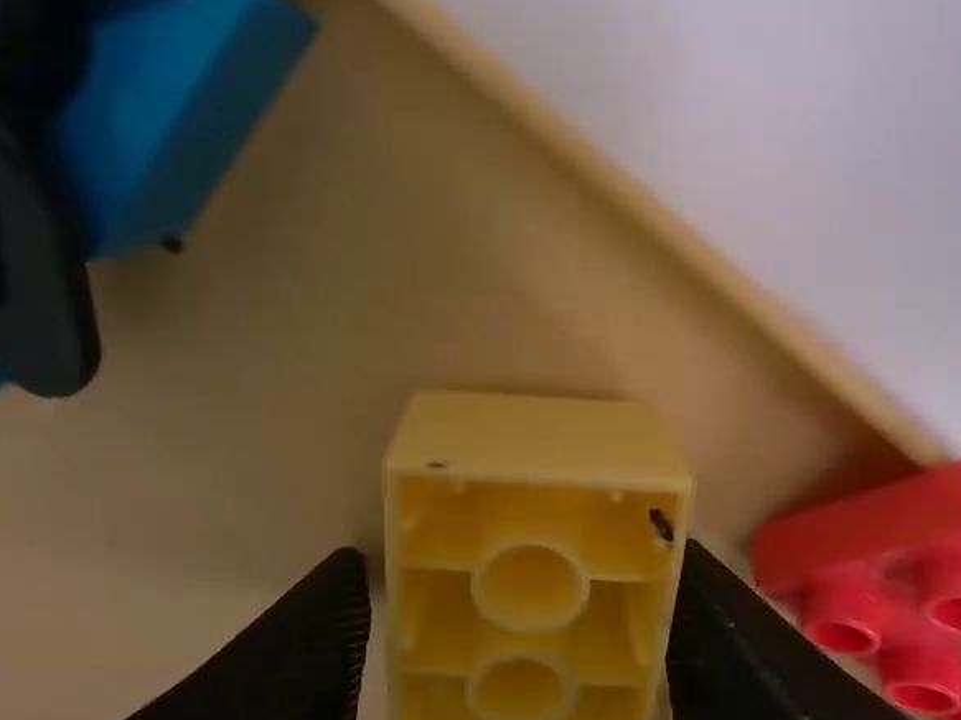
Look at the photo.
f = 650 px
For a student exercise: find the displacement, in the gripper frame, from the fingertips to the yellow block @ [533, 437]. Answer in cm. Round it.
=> 0 to the right, 3 up, 1 back
